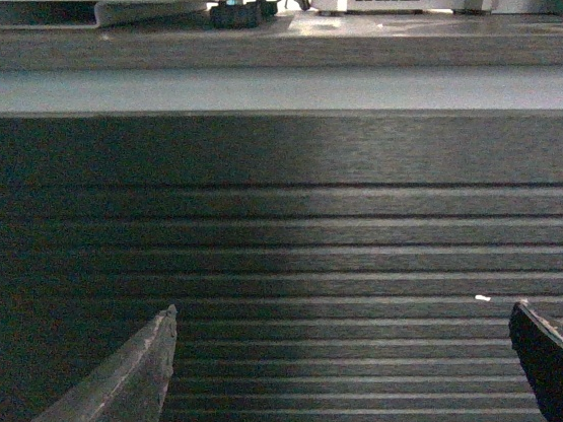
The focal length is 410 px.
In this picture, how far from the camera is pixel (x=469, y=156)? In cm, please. 24.8
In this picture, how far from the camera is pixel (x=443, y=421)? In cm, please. 36.7
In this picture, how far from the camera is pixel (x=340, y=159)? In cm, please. 25.2
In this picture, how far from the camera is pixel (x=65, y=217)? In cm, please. 28.0
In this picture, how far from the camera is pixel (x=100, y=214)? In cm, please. 27.7
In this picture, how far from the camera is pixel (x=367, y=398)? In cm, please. 35.7
